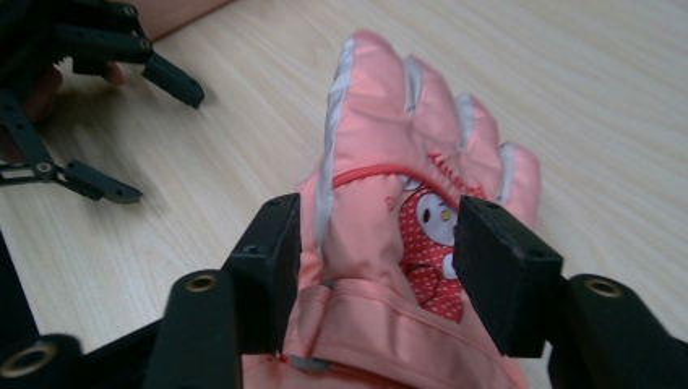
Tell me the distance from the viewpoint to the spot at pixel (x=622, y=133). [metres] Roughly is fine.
0.23 m.
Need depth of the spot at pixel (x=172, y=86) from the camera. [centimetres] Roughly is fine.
25 cm.
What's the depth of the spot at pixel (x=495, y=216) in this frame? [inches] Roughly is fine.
3 in.
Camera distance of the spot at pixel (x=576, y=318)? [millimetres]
60 mm.
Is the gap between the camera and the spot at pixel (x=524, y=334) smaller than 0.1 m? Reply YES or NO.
YES.
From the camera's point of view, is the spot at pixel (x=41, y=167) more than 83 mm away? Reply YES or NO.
YES.
